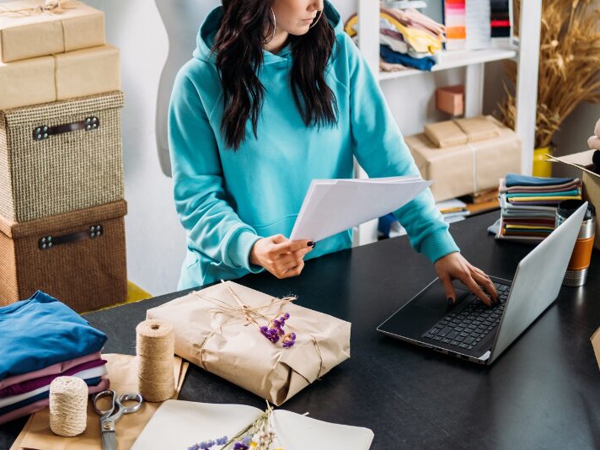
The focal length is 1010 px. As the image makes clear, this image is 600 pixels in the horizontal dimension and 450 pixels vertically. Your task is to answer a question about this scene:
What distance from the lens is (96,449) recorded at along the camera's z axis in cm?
151

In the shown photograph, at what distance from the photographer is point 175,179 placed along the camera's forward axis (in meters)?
2.16

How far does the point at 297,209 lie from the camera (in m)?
2.29

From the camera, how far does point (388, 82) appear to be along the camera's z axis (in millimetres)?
3818

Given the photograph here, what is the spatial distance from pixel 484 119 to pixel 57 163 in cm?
182

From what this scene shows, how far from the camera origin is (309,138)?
223 centimetres

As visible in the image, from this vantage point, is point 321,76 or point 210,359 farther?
point 321,76

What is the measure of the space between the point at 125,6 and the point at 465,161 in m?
1.36

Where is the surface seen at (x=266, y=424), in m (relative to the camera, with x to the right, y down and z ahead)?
(-0.05, 0.30, 1.54)

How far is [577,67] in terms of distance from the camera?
154 inches

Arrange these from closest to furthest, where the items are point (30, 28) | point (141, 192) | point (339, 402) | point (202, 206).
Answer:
point (339, 402), point (202, 206), point (30, 28), point (141, 192)

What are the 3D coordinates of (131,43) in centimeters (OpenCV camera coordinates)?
(-54, -59, 321)

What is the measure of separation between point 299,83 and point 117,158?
0.85 m

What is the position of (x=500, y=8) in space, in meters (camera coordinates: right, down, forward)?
(0.74, -0.80, 3.71)

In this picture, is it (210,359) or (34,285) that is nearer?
(210,359)

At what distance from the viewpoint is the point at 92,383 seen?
1635 millimetres

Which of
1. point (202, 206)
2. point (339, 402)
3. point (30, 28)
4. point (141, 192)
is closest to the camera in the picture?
point (339, 402)

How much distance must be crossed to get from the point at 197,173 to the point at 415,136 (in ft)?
5.99

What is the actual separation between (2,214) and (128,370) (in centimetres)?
117

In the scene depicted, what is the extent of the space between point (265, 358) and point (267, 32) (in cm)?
80

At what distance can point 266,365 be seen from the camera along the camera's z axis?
1.63 metres

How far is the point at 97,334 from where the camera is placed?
5.34 ft

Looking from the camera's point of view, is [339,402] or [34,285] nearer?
[339,402]
